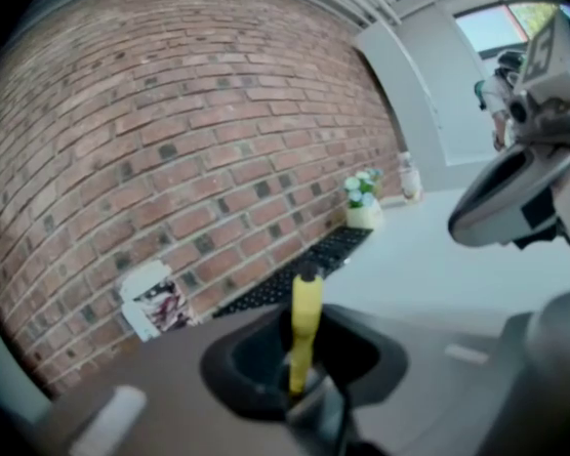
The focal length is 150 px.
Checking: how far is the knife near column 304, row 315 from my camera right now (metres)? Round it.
0.07
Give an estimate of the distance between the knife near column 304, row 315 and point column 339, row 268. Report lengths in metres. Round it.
0.27
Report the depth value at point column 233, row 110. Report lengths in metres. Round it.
0.35
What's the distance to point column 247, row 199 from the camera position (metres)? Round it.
0.38
